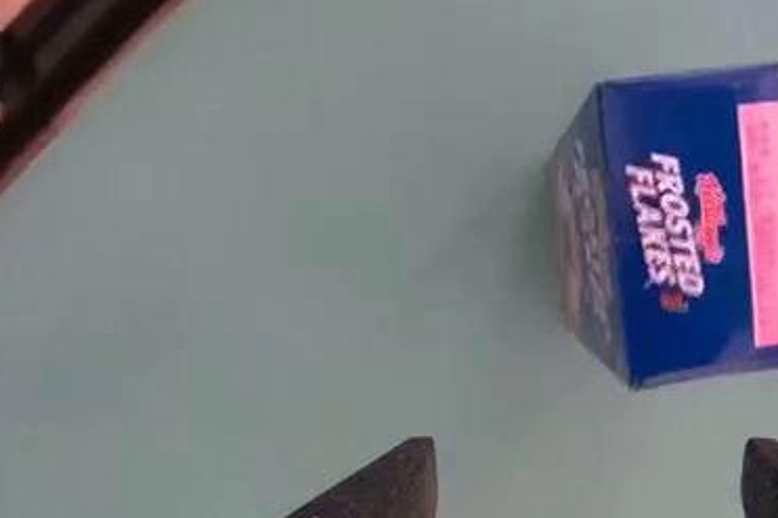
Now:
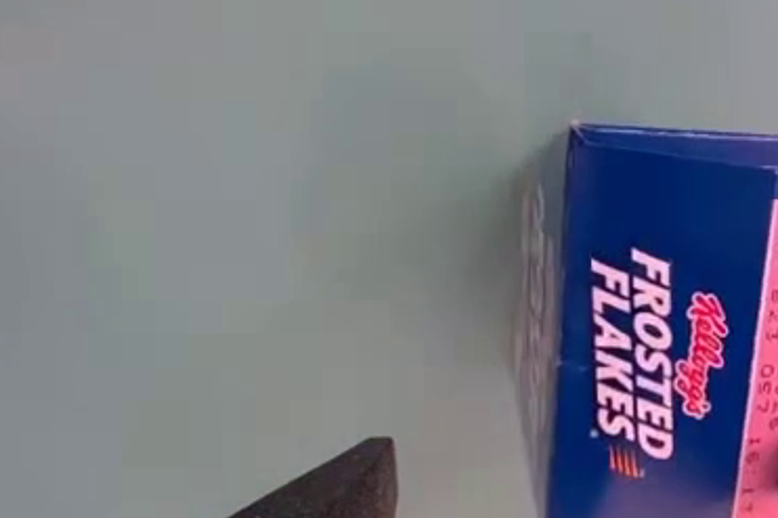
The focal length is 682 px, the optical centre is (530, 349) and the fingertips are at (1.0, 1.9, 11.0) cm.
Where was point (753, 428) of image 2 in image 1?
[756, 264]
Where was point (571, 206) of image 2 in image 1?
[607, 133]
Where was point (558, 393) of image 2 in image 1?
[619, 261]
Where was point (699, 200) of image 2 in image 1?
[688, 112]
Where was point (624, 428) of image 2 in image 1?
[668, 276]
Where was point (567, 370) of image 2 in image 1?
[621, 244]
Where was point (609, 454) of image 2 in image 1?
[660, 298]
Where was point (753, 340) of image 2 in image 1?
[744, 201]
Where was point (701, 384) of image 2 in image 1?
[714, 237]
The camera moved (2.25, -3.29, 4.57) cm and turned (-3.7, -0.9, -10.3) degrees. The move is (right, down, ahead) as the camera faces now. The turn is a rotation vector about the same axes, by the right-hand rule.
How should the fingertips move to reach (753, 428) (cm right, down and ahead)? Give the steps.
Match in image 1: (756, 264)
Lens distortion: small
Corrected for the turn = (756, 264) rotated by (3.7, 0.9, 10.3) degrees = (786, 262)
Disparity in y = 262 - 428 = -166 px
Pixels from centre = 262 - 349 = -87 px
Depth = (focal length × move down - pixels from centre × move ahead) / disparity = (682 × (-3.29) - (-87) × 4.57) / (-166) = (-2243.78 - (-397.59)) / (-166) = -1846.19 / (-166) = 11.1 cm
Right of the camera = (x - centre x) × depth / focal length = (753 - 530) × 11.1 / 682 = 3.6 cm
Down from the camera = (y - centre y) × depth / focal length = (428 - 349) × 11.1 / 682 = 1.3 cm
From the fingertips = (right, down, depth) - fingertips = (3.6, 1.3, 11.1) - (1.0, 1.9, 11.0) = (2.6, -0.6, 0.1) cm
Would the fingertips close on that exact spot? maybe
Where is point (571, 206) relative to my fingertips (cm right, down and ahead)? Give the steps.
Match in image 1: (607, 133)
Lens distortion: small
Corrected for the turn = (607, 133) rotated by (3.7, 0.9, 10.3) degrees = (662, 102)
Disparity in y = 102 - 206 = -104 px
Pixels from centre = 102 - 349 = -247 px
Depth = (focal length × move down - pixels from centre × move ahead) / disparity = (682 × (-3.29) - (-247) × 4.57) / (-104) = (-2243.78 - (-1128.79)) / (-104) = -1114.99 / (-104) = 10.7 cm
Right of the camera = (x - centre x) × depth / focal length = (571 - 530) × 10.7 / 682 = 0.6 cm
Down from the camera = (y - centre y) × depth / focal length = (206 - 349) × 10.7 / 682 = -2.2 cm
From the fingertips = (right, down, depth) - fingertips = (0.6, -2.2, 10.7) - (1.0, 1.9, 11.0) = (-0.4, -4.1, -0.3) cm
Would the fingertips close on that exact spot? no
